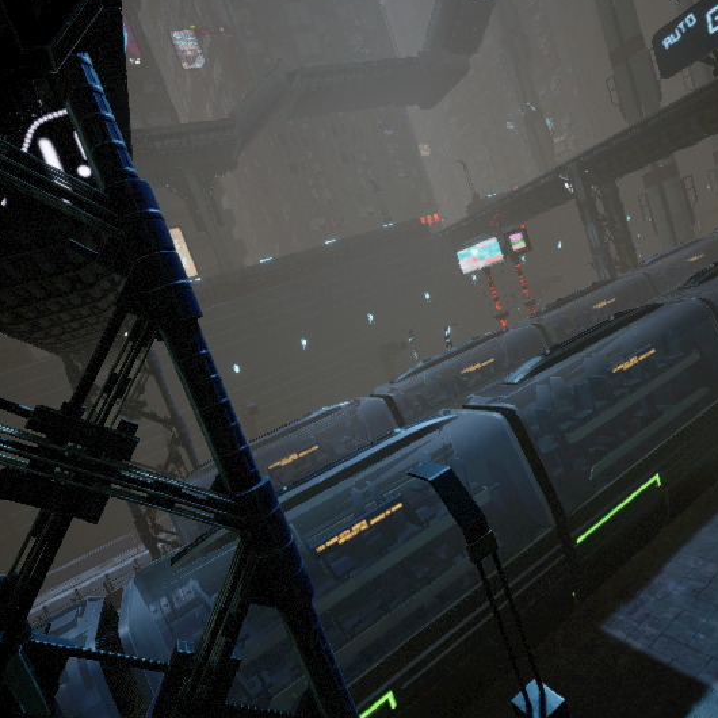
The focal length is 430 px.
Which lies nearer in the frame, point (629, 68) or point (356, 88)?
point (629, 68)

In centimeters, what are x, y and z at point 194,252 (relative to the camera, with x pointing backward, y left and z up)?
(-4004, 1532, 982)

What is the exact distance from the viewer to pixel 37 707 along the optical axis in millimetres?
3890

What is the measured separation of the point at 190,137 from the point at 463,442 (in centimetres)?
3058

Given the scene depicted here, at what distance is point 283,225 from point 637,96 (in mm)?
32486

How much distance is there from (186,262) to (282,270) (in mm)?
12297

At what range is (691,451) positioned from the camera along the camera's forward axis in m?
11.7

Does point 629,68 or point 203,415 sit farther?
point 629,68

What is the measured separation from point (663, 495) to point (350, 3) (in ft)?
186

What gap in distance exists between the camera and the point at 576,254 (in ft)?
154

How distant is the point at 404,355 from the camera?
120 ft

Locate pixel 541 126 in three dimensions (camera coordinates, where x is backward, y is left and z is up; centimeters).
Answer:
(-5035, -2039, 2602)

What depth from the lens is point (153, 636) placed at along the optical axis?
752 cm

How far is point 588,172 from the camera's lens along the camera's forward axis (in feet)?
89.3

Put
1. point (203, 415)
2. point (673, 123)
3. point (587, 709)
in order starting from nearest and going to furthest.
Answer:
point (203, 415) → point (587, 709) → point (673, 123)

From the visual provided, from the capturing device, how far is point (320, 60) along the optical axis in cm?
4614

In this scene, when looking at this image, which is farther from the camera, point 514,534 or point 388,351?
point 388,351

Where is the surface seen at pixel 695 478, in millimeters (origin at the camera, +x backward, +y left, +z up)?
(-11839, -8996, -3230)

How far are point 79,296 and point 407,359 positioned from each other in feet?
98.0

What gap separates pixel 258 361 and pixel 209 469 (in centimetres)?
1831

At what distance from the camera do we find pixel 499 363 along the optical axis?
18.5 m

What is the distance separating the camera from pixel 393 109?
51.7 meters

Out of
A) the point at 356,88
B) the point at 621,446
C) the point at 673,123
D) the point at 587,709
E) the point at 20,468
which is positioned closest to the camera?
the point at 20,468
